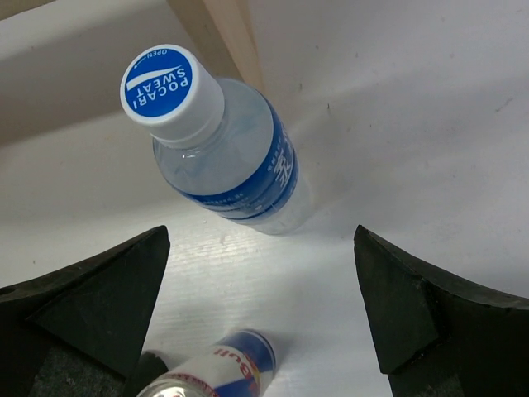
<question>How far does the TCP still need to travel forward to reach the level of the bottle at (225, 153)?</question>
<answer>1.6 cm</answer>
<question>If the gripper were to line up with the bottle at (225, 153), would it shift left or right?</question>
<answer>left</answer>
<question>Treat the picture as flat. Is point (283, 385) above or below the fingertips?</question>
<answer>below</answer>
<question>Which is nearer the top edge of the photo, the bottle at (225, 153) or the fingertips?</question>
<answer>the bottle at (225, 153)</answer>
